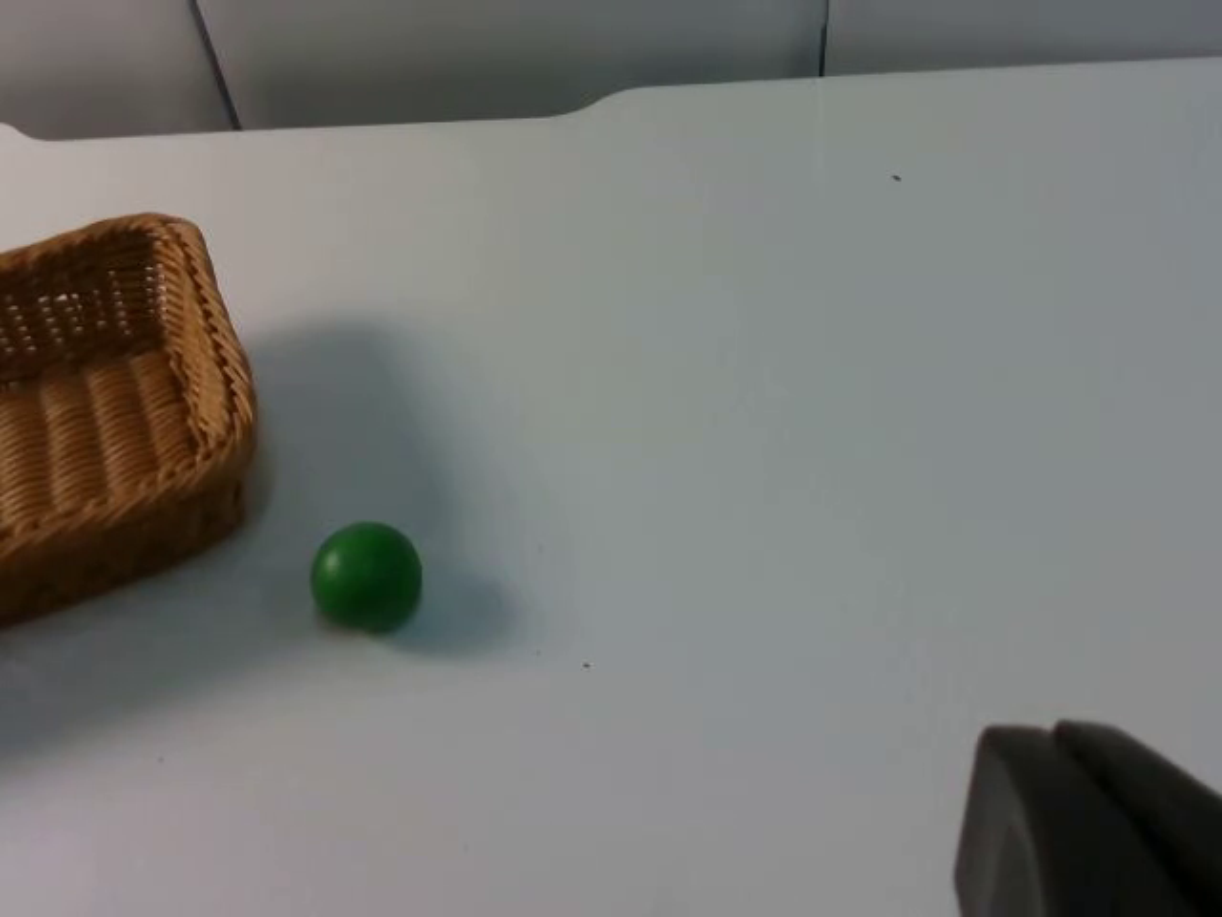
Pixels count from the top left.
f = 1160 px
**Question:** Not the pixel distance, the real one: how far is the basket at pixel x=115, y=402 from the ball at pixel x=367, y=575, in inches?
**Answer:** 7.9

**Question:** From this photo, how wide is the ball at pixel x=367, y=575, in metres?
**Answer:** 0.044

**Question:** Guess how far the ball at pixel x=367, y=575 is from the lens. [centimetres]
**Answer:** 45.6

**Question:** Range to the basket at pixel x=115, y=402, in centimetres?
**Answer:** 57.2

